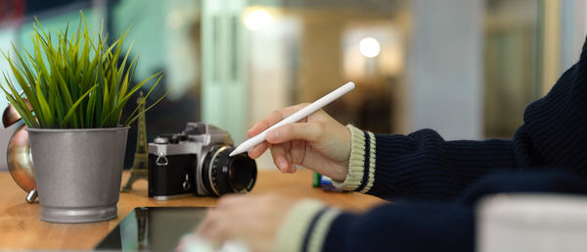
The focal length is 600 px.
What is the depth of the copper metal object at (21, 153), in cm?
94.0
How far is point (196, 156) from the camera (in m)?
0.991
